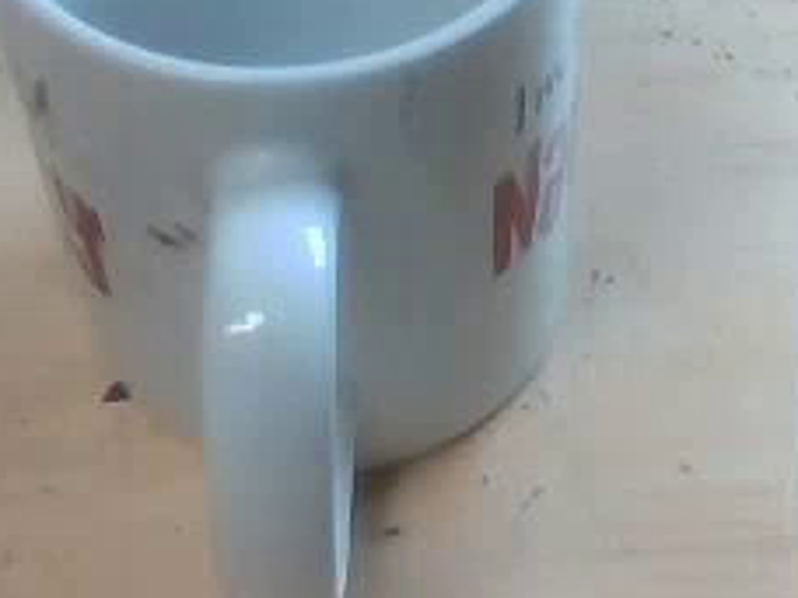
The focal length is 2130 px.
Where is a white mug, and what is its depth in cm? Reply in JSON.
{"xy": [281, 12], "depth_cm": 35.9}
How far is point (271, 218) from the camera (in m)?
0.269
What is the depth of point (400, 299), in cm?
30.9
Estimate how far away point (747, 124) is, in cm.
38.6
